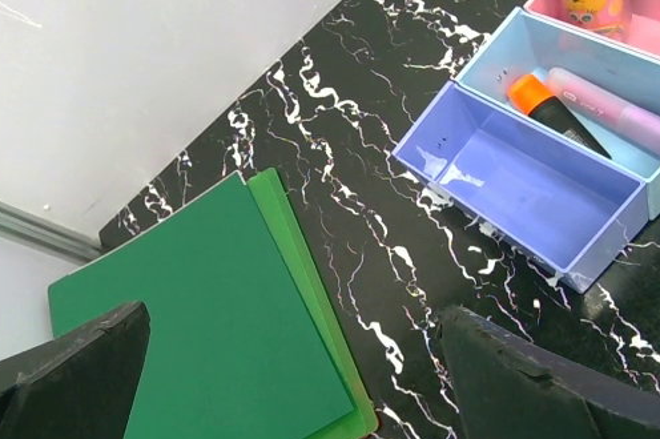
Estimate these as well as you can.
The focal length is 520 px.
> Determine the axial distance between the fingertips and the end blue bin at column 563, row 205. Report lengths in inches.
8.3
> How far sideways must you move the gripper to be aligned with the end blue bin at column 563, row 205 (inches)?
right: 8.2
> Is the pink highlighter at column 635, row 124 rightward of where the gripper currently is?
yep
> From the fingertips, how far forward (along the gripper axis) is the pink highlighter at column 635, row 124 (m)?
0.237
